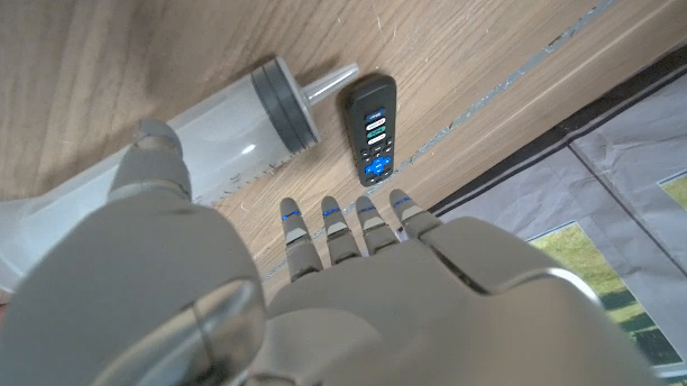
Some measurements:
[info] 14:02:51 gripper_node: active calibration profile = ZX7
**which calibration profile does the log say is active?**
ZX7

**how far the black TV remote located at (371, 129) from the surface at (328, 15)
No need to be exact. Use a full sentence.**
The distance from the black TV remote located at (371, 129) to the surface at (328, 15) is 3 inches.

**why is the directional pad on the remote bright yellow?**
it's not yellow, it's blue

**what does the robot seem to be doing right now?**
maybe reaching for something on the table

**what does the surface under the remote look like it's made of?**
it looks like wood, or something with a wood-grain finish.

**What's the distance to the black TV remote located at (371, 129) from the camera position? No need to be exact. Use a full sentence.**
The camera depth at the black TV remote located at (371, 129) is 8 inches.

